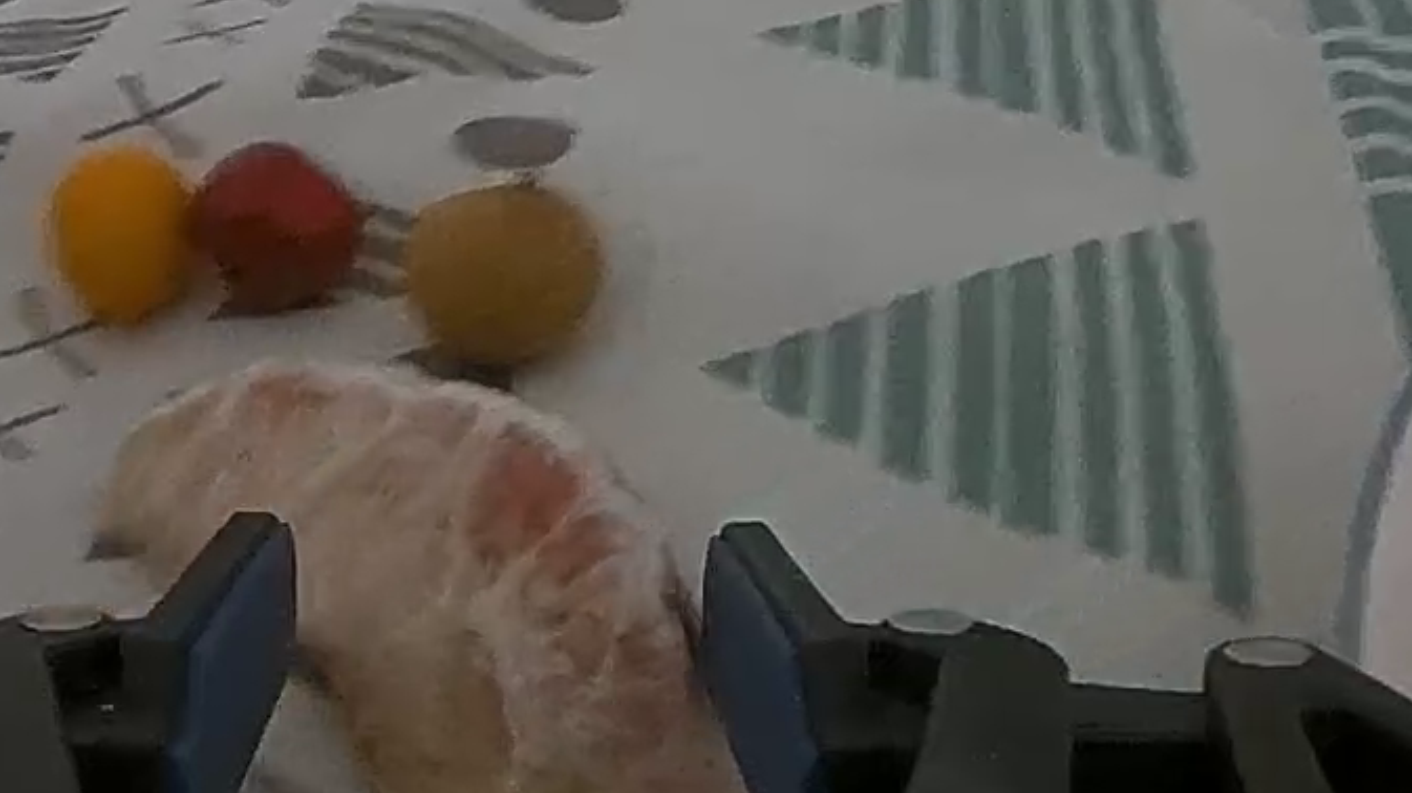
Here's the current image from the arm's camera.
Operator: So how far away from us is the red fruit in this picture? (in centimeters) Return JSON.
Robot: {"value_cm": 22.4}
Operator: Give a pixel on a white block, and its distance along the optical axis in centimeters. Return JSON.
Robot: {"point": null, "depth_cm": null}
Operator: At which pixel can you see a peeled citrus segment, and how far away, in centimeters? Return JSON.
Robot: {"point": [452, 598], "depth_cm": 13.5}
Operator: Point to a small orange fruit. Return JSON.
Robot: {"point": [120, 231]}
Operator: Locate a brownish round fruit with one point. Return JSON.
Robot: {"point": [504, 273]}
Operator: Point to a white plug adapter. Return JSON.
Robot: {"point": null}
